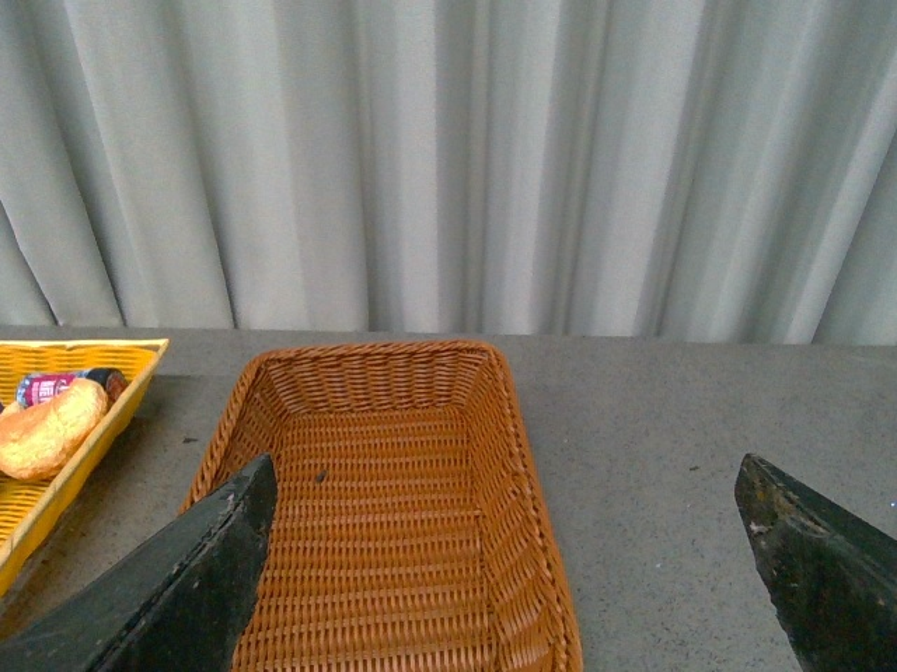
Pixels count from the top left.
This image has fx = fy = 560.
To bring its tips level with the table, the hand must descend 27.6 centimeters.
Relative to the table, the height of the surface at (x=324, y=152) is 22.4 centimeters.
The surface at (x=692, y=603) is 0.0 centimeters above the table.
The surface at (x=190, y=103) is 27.1 centimeters above the table.
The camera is 34.6 centimeters above the table.
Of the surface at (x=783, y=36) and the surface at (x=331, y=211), the surface at (x=783, y=36) is higher.
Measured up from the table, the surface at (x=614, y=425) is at 0.0 centimeters.
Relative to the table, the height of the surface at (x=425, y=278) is 7.4 centimeters.
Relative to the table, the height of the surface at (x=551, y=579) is 6.5 centimeters.
